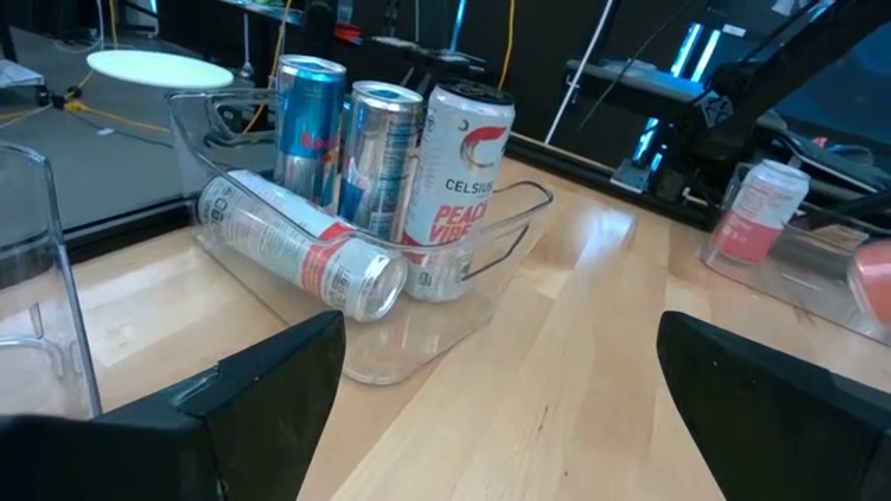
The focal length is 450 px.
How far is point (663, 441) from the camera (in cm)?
29.6
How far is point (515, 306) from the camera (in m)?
0.390
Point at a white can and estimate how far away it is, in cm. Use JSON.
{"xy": [348, 272], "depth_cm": 28.7}
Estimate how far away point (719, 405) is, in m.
0.084
